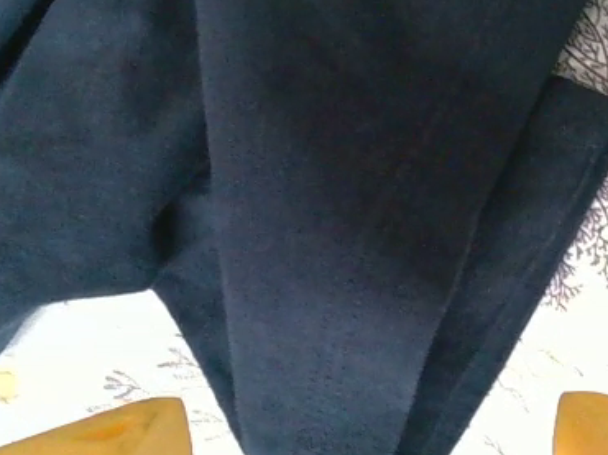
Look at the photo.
The point at x=600, y=401 lies at roughly eight centimetres from the camera.
The segment joining the point at x=189, y=306 and the point at x=74, y=238 has a length of four centimetres.
The point at x=294, y=25 and the point at x=41, y=396 are eighteen centimetres apart.
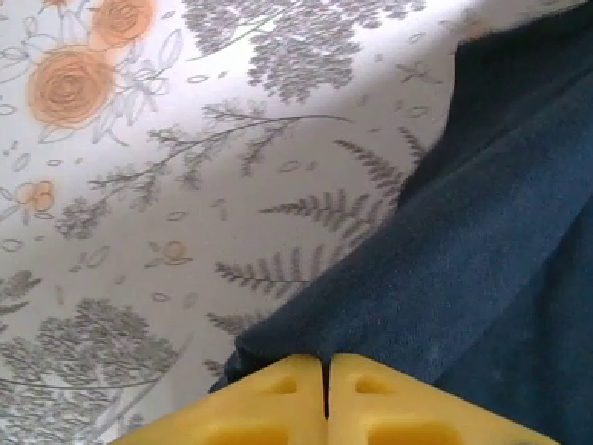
The point at x=60, y=235 lies at roughly twenty-six centimetres from the camera.
The segment joining the point at x=376, y=410 and the point at x=334, y=43 has a length of twenty-two centimetres.
The point at x=248, y=94 and the point at x=60, y=235 are ten centimetres apart.
